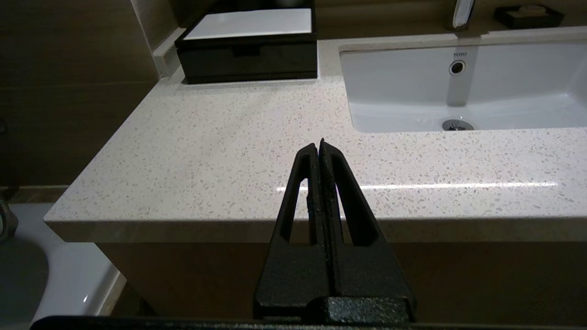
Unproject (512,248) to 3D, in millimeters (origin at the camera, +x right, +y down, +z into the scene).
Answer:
(229, 82, 311)

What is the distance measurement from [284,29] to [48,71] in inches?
16.67

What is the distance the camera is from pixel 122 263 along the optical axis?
1.246 feet

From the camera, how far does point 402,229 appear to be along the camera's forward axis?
277 millimetres

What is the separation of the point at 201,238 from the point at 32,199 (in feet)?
2.179

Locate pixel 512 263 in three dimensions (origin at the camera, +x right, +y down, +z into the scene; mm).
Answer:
(245, 106, 333)

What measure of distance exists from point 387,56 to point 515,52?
24.5cm

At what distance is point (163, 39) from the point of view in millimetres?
533

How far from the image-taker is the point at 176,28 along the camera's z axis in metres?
0.586

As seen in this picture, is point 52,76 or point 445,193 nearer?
point 445,193

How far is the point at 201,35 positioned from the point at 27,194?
2.038 feet

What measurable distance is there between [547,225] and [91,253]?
2.177 feet

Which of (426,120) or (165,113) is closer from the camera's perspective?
(165,113)

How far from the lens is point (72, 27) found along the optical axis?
472mm

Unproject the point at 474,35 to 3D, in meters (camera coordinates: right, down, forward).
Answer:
(0.354, -0.262, 0.581)

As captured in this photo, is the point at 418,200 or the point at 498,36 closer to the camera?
the point at 418,200

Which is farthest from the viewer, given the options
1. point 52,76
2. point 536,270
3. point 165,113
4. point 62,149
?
point 62,149

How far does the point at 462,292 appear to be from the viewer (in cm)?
38.5

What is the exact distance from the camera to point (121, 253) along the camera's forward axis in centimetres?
36.3

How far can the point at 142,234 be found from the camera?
305 mm

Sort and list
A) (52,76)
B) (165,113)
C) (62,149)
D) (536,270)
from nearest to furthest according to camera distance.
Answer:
(536,270)
(165,113)
(52,76)
(62,149)

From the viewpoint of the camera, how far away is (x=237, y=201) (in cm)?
29.7

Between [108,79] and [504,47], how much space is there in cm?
74.3
